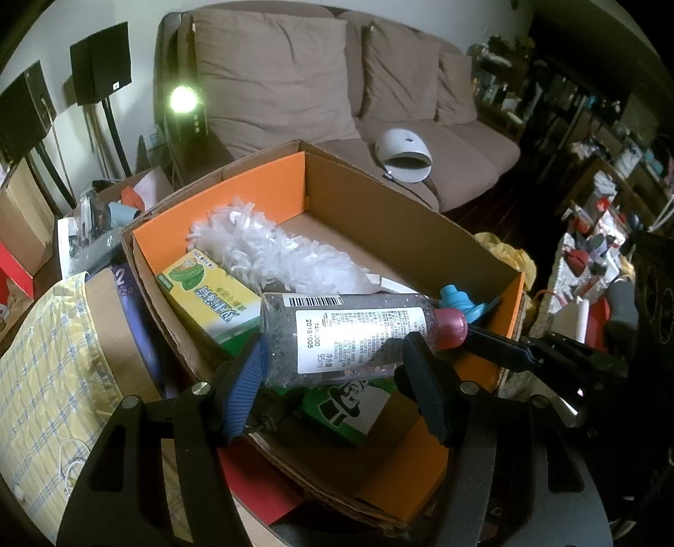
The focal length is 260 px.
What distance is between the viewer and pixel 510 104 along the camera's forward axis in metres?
1.522

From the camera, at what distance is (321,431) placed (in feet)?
0.540

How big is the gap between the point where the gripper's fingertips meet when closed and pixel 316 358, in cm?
2.3

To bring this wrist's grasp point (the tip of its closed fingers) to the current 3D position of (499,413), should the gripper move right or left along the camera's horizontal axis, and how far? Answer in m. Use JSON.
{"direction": "right", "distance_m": 0.055}

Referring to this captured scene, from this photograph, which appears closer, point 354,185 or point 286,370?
point 286,370

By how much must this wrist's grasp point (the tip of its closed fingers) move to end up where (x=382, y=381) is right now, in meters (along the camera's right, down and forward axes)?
(0.036, 0.048, 0.049)

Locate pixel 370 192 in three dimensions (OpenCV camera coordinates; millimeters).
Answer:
(42, -92, 294)

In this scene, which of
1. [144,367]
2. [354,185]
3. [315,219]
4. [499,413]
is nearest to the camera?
[499,413]

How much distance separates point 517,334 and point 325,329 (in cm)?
19.3

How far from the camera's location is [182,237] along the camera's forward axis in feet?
0.778

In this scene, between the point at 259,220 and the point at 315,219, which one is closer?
the point at 259,220

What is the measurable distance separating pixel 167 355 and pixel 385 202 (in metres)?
0.290

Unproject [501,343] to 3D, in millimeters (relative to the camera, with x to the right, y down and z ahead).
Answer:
(104, 46, 134)

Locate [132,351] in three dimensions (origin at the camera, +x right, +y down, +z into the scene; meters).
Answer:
(-0.196, 0.079, 0.187)

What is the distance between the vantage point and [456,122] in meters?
1.240

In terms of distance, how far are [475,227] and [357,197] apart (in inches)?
50.25

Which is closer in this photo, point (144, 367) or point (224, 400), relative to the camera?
point (224, 400)

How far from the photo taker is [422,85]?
39.10 inches

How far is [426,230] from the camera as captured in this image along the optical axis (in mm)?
268

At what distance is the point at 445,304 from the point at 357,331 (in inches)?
6.26

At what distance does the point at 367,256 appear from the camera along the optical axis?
0.330 metres

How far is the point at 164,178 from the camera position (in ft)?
1.793

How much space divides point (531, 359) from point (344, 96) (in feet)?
3.180

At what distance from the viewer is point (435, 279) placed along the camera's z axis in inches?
11.27

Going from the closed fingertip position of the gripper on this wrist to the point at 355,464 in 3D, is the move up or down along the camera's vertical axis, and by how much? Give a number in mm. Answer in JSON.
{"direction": "down", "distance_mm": 125}

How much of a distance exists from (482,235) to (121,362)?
1.068 metres

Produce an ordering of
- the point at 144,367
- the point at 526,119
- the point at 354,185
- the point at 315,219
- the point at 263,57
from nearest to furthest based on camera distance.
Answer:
the point at 144,367 → the point at 354,185 → the point at 315,219 → the point at 263,57 → the point at 526,119
